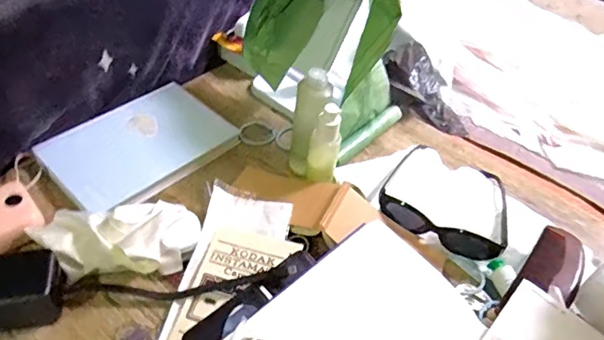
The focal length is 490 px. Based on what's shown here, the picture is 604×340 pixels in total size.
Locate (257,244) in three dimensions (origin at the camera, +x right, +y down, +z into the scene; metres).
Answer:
(-0.046, 0.077, 0.508)

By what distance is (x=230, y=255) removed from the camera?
49.9 centimetres

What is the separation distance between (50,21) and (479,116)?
30.05 inches

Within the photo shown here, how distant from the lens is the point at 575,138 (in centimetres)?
90.8

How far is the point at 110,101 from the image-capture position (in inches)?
24.76

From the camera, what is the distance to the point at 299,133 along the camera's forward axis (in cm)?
56.9

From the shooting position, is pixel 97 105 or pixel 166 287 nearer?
pixel 166 287

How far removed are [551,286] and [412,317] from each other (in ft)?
0.483

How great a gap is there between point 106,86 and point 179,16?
0.136 meters

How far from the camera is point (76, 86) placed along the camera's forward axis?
0.582 meters

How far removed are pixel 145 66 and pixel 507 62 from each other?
78.6cm

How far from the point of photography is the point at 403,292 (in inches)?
19.19

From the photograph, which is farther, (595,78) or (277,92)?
(595,78)

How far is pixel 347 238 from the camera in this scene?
0.510 meters

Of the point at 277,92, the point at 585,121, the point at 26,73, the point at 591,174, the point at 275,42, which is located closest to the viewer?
the point at 26,73

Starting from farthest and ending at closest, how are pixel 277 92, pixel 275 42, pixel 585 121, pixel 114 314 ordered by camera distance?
pixel 585 121 > pixel 277 92 > pixel 275 42 > pixel 114 314

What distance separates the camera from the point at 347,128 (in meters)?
0.623

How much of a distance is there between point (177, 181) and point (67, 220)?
0.445 feet

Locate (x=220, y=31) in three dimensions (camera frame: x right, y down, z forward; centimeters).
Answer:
(-12.6, -21.3, 74.7)

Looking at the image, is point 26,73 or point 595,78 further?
point 595,78

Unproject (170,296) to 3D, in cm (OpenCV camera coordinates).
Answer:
(-12.8, 12.3, 47.4)

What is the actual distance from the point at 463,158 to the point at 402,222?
0.163m

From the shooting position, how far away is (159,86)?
68.1 cm
